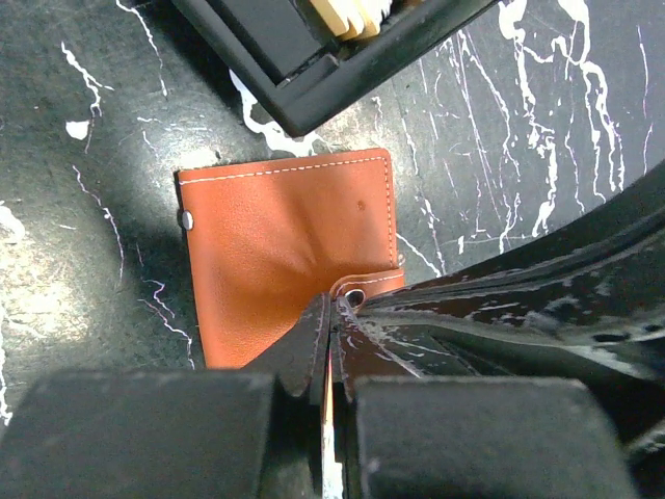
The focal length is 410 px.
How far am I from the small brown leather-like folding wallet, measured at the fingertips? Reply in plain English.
I estimate 1.3 inches.
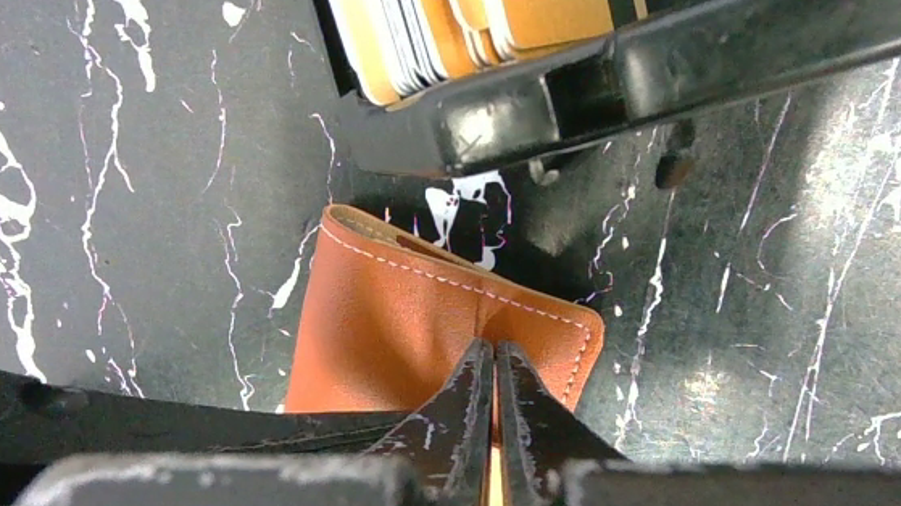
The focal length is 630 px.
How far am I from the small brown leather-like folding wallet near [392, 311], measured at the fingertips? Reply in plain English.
I estimate 1.1 inches.
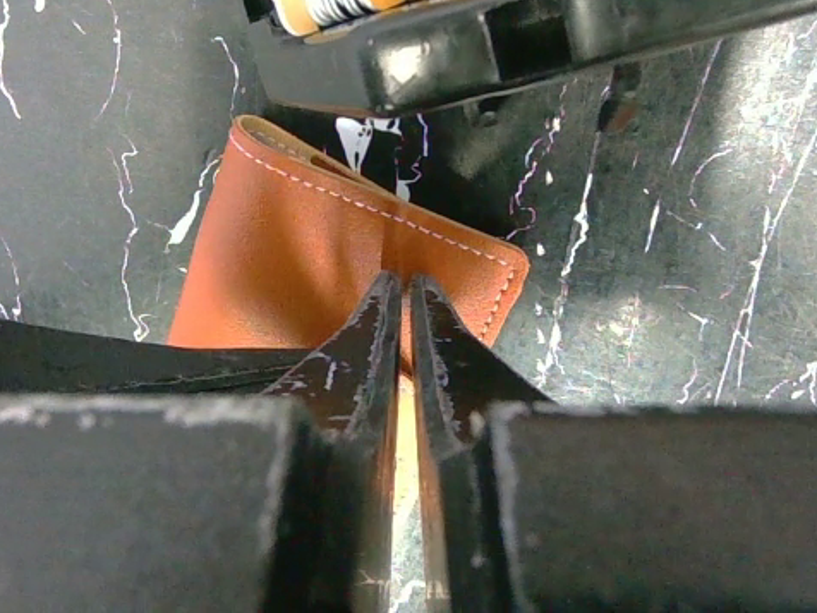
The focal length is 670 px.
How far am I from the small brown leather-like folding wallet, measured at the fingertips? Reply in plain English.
I estimate 1.1 inches.
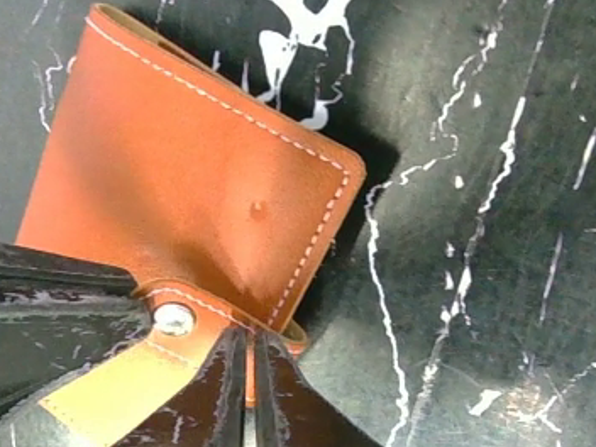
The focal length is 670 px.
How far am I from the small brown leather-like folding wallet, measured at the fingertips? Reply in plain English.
I estimate 1.7 inches.
